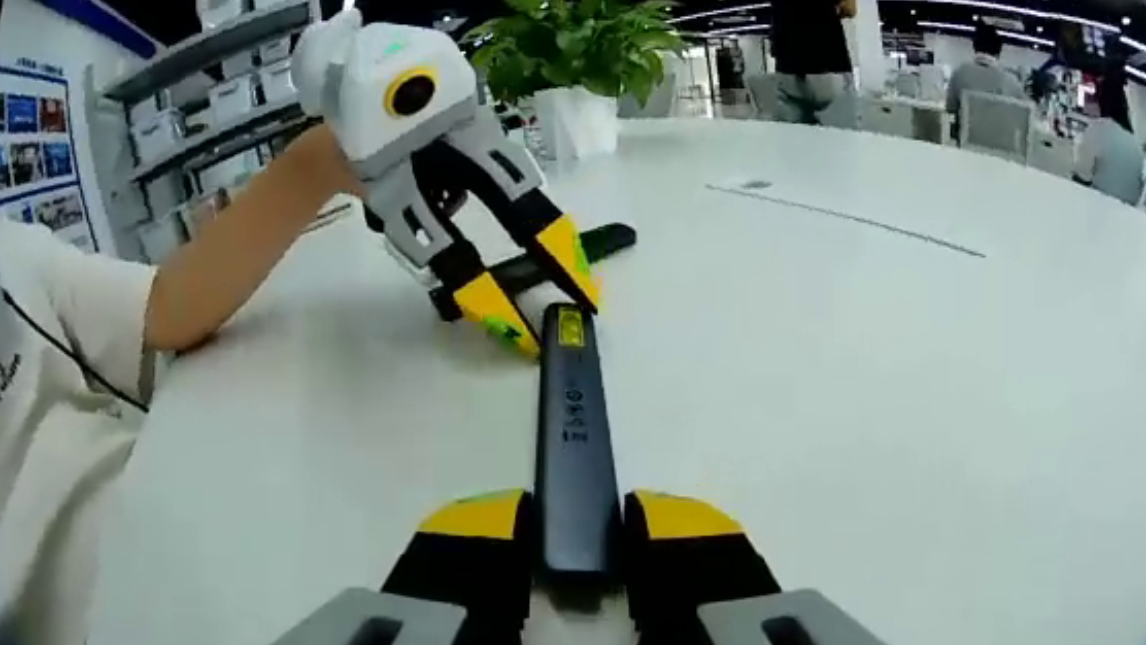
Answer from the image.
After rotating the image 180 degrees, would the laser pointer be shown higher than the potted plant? yes
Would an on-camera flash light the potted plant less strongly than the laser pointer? yes
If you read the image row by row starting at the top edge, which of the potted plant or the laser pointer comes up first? the potted plant
